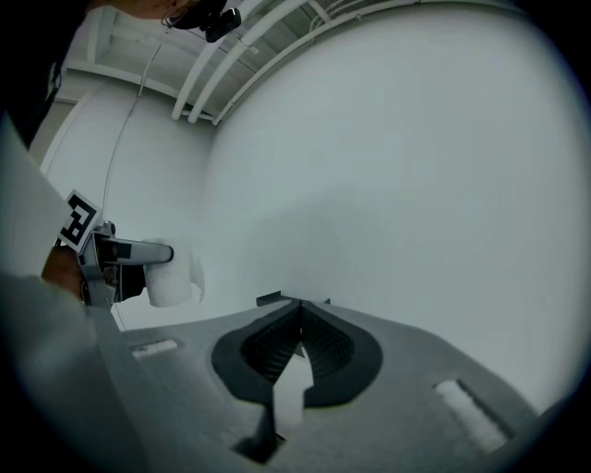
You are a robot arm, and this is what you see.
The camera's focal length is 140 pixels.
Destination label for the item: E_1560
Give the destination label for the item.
E_1560

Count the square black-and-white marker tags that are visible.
There is one black-and-white marker tag.

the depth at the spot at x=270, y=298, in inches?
14.6 inches

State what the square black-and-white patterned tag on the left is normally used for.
Visual tracking by a camera

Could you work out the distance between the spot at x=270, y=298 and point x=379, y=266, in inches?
11.7 inches

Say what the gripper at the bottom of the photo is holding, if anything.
Nothing clearly visible

